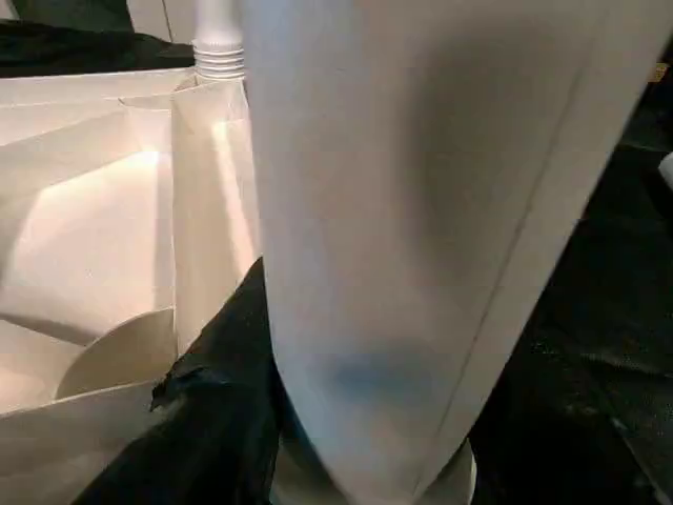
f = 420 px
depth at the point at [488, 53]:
39 mm
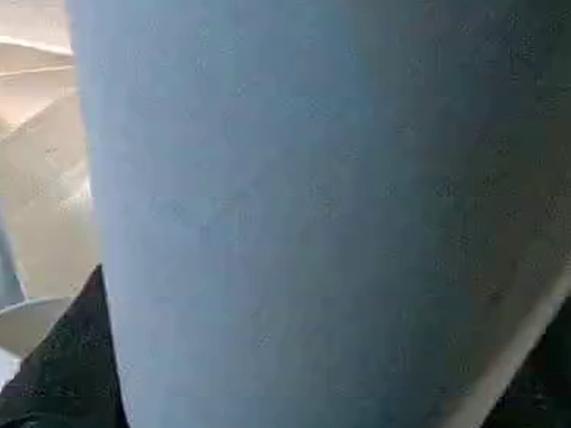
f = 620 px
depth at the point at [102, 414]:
65 mm
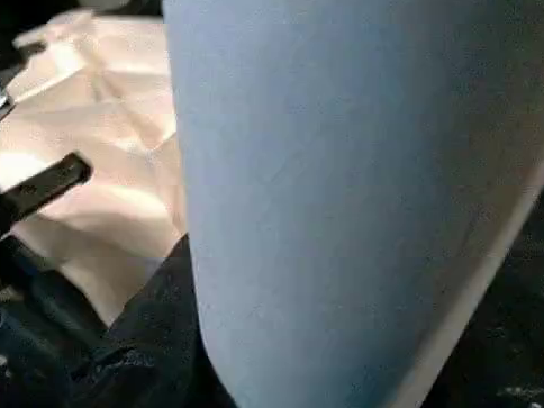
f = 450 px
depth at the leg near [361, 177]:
44 mm
